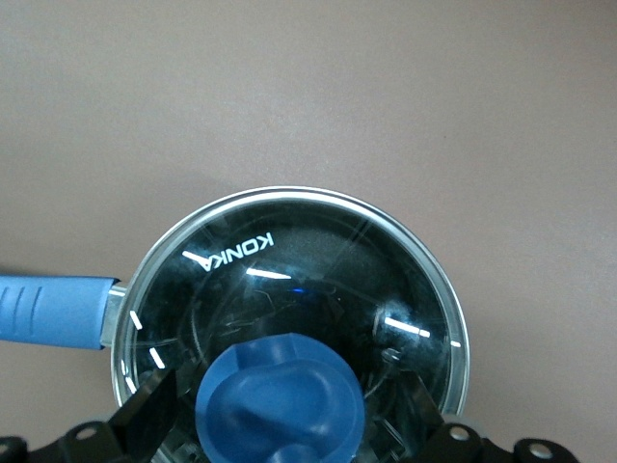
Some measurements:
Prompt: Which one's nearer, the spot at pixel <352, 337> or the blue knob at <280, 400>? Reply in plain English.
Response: The nearer one is the blue knob at <280, 400>.

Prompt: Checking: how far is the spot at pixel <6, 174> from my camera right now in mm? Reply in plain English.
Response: It's about 268 millimeters away.

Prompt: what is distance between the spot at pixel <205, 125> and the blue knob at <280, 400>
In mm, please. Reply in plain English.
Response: About 200 millimeters, straight-line.

